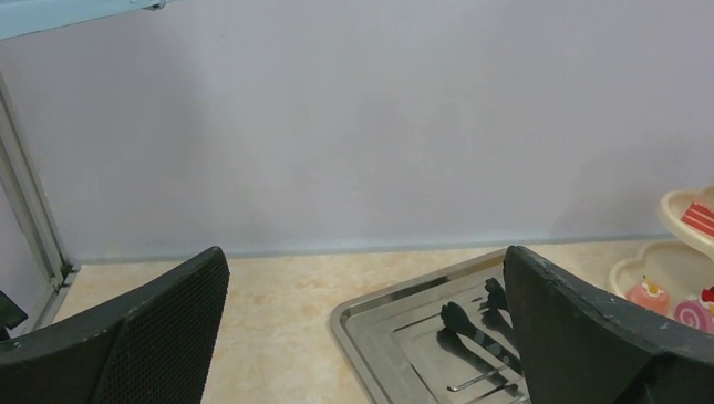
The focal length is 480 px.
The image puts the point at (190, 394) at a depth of 11.8 centimeters.
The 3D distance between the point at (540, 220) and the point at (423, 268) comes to 23.6 centimeters.
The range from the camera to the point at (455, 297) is 68.2 centimeters.
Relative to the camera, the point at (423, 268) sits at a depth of 73.3 centimeters.
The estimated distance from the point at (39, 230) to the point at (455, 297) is 59.9 centimeters.
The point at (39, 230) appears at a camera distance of 68.1 centimeters.
